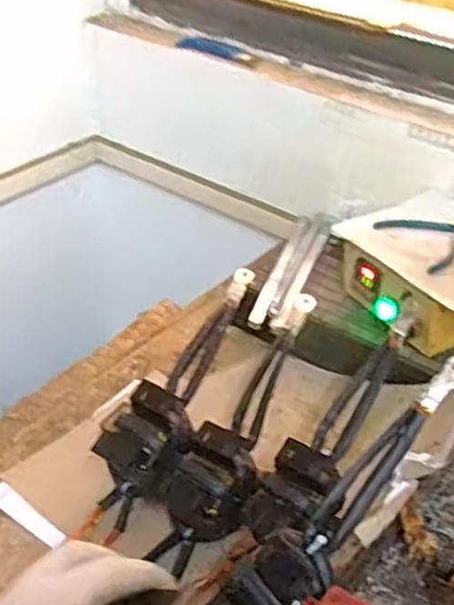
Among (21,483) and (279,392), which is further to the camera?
(279,392)

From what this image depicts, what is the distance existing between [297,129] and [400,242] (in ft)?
1.037

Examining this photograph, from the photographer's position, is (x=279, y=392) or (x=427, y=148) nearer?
(x=279, y=392)

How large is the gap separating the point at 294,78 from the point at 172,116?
27.2 cm

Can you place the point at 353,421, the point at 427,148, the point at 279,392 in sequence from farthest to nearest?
the point at 427,148 > the point at 279,392 > the point at 353,421

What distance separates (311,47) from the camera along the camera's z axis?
4.005ft

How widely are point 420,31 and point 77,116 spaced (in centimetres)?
63.1

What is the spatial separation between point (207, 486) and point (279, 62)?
0.741 m

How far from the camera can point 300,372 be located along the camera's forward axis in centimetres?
101.0

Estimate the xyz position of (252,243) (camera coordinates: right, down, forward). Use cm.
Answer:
(4.8, -10.1, 140.7)

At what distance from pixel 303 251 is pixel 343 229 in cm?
12.0

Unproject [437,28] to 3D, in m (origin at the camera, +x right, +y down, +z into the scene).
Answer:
(0.293, -0.368, 1.101)

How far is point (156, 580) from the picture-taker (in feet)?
1.299

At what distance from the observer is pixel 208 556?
2.425 feet

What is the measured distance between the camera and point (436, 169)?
108.1 cm

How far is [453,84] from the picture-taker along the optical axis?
110.0 cm

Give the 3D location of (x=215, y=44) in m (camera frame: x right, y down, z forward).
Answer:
(-0.017, -0.392, 1.245)

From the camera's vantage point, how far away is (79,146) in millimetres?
1446

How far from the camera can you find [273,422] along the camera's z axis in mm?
902

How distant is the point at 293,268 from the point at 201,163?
1.280ft

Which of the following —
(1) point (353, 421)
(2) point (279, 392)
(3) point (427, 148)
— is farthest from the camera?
(3) point (427, 148)

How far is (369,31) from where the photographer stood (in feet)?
3.811
